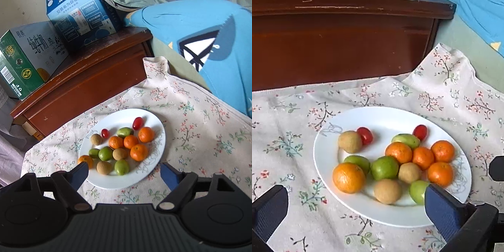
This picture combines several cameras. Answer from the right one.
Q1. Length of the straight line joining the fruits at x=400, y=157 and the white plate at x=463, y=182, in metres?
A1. Estimated: 0.089 metres.

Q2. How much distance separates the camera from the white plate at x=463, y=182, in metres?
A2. Looks like 0.345 metres.

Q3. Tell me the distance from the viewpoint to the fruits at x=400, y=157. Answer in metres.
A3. It's 0.336 metres away.

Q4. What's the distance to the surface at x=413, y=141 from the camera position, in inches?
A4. It's roughly 14.4 inches from the lens.

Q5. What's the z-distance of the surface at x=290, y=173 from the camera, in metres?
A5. Roughly 0.311 metres.

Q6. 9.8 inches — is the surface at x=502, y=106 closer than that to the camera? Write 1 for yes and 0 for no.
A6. 0

